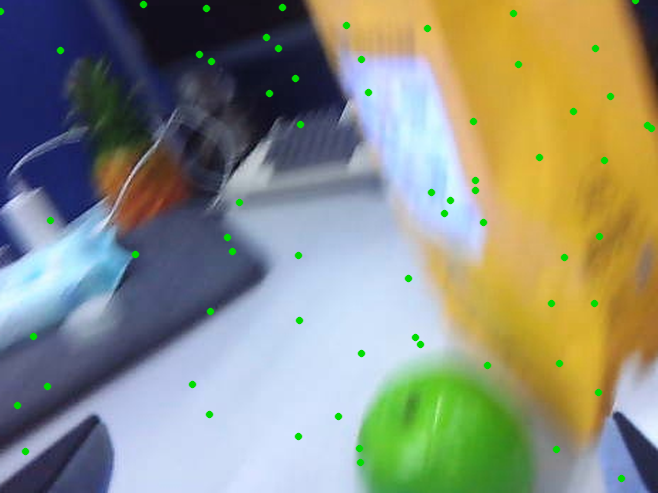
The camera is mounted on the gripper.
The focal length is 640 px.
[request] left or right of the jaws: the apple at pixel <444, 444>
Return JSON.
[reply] {"result": "right"}
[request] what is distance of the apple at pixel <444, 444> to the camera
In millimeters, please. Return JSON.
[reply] {"result_mm": 277}
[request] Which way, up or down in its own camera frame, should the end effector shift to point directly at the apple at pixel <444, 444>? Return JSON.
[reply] {"result": "down"}
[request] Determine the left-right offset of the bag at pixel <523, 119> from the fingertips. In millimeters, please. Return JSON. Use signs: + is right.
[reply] {"right_mm": 51}
